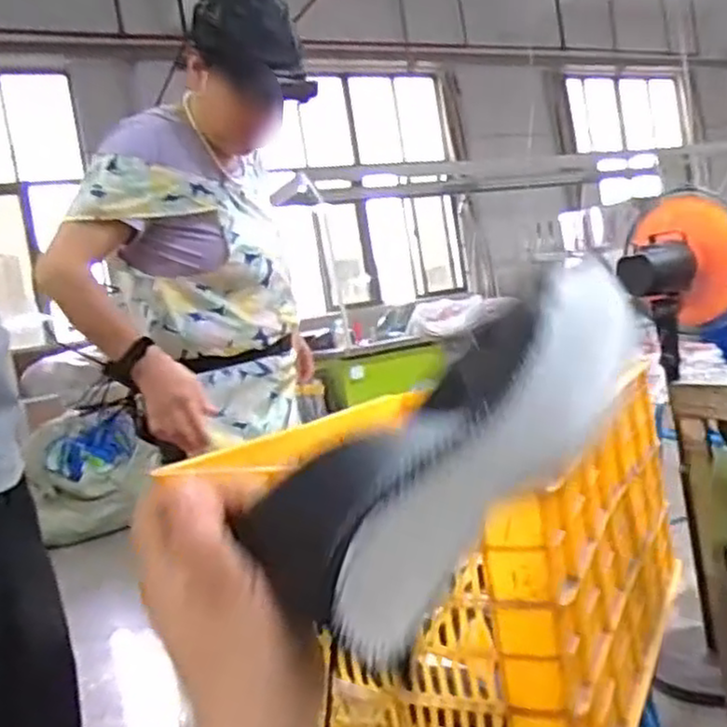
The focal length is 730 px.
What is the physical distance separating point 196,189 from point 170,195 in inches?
1.72

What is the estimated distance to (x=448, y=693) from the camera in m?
0.604

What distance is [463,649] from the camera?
594 millimetres

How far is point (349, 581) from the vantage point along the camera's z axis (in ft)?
0.874

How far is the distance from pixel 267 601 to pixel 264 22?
108.9cm

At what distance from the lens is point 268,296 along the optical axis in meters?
1.338

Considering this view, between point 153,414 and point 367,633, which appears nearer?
point 367,633

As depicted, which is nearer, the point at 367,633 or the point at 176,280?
the point at 367,633

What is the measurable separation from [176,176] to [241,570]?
102.6 cm

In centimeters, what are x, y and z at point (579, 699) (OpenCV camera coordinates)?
(16.7, 26.0, 56.7)

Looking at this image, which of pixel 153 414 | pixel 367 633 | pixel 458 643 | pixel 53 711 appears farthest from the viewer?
pixel 153 414

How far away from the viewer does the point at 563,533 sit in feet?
1.869

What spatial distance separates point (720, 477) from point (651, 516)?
15.5cm

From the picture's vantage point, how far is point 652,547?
0.917 meters

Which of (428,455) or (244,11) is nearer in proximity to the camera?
(428,455)

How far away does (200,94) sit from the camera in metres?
1.247

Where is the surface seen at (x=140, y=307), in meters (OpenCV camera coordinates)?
(-0.380, -0.096, 1.248)

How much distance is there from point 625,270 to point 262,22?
97.7cm

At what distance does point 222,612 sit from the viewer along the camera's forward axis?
0.282 meters

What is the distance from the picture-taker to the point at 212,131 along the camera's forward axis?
4.139 feet

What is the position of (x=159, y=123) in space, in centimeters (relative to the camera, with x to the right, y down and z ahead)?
(-33.3, -39.2, 119.8)

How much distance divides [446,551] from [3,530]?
15.72 inches

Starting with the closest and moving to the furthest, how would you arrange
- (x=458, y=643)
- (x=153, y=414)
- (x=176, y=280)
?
(x=458, y=643)
(x=153, y=414)
(x=176, y=280)
